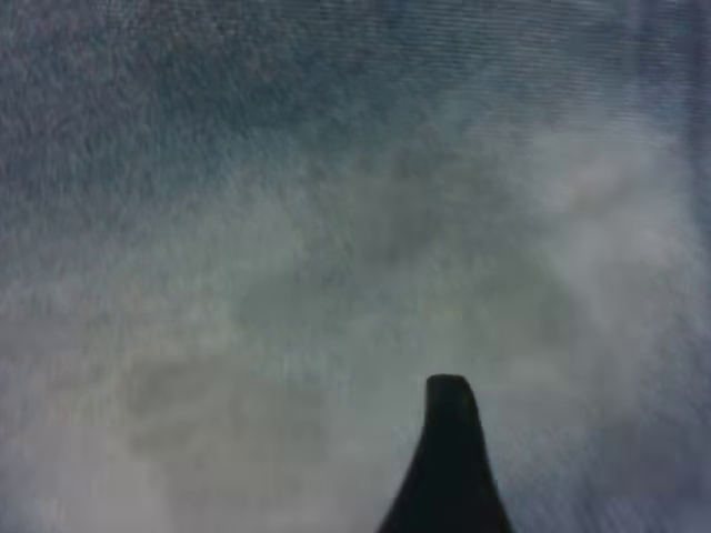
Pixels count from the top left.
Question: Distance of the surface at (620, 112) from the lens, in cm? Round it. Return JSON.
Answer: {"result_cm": 17}

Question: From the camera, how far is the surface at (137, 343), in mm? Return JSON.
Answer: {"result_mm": 167}

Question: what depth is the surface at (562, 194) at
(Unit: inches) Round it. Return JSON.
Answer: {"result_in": 7}

